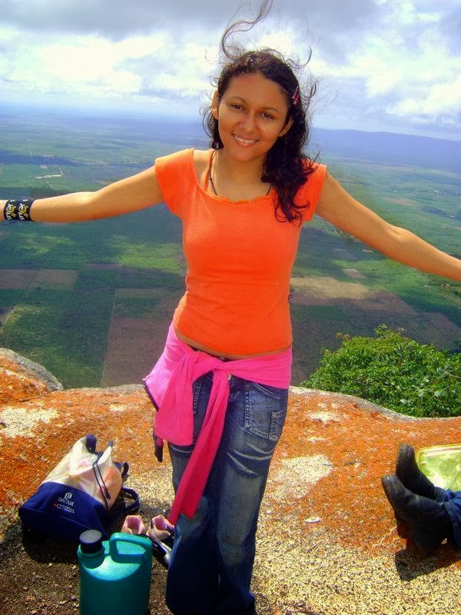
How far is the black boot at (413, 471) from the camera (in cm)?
315.8
